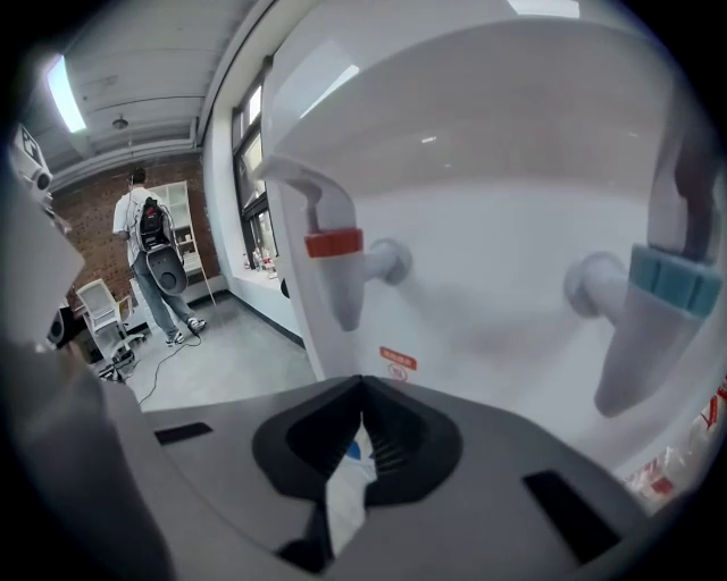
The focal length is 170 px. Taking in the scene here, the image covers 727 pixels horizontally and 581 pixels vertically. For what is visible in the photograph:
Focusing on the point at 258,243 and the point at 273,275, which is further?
the point at 258,243

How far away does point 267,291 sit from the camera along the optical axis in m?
1.122

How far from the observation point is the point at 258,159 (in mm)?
1334

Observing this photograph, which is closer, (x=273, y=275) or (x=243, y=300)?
(x=273, y=275)

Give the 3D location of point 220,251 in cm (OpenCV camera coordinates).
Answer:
(-194.1, -56.9, 185.7)

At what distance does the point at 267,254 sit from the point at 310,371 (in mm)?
1482

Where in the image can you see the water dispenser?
(487, 216)

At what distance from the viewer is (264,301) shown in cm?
124.4

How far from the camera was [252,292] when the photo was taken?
137.7 centimetres

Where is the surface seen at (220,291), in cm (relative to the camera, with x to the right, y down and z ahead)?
(-239.8, -4.3, 233.9)

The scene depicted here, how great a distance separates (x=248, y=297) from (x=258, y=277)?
31.5 centimetres

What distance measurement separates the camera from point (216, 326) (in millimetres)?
1432

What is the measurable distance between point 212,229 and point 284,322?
6.883ft

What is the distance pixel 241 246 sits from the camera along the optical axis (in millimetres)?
1774

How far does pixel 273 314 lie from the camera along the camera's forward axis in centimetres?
121.3

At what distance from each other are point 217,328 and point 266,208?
1.285 metres

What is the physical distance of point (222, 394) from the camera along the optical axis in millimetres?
726

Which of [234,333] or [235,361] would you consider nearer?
[235,361]
